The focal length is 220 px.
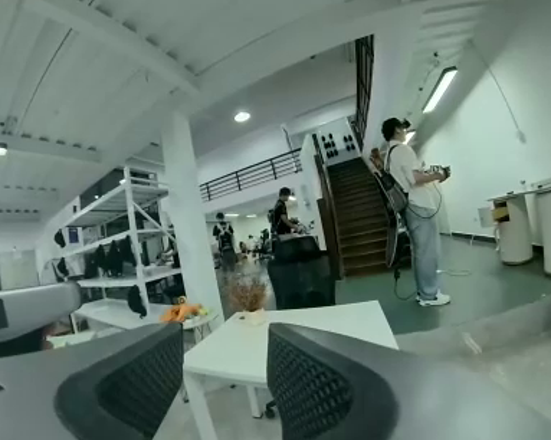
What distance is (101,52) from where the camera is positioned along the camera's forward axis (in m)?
1.169

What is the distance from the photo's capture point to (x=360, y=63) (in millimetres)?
3756

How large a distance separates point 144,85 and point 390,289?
12.349 feet

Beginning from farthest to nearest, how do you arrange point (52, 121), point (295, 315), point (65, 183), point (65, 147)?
point (65, 183), point (65, 147), point (52, 121), point (295, 315)

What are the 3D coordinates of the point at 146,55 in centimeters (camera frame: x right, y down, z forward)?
(-94.7, -131.6, 127.0)

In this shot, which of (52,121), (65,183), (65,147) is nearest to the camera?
(52,121)

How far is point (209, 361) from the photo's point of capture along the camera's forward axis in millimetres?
764

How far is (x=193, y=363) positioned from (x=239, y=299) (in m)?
0.375

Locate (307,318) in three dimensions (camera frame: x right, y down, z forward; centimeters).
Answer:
(17.4, 50.1, 109.0)

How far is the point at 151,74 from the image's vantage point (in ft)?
5.409

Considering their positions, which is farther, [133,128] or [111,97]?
[133,128]

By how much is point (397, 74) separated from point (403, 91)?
595 mm

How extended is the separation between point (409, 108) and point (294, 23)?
3.238m

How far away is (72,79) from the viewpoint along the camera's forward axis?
4.094ft

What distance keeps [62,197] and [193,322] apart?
4.430m

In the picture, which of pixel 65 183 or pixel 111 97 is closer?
pixel 111 97

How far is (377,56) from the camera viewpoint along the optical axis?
2.440m

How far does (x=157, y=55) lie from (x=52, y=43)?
88.3cm

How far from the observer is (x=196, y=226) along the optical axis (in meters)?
2.008

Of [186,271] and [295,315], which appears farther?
[186,271]

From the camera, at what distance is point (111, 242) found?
1.617m

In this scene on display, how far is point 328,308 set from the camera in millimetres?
1169

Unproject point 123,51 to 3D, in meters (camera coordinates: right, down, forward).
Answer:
(-1.066, -1.292, 1.127)
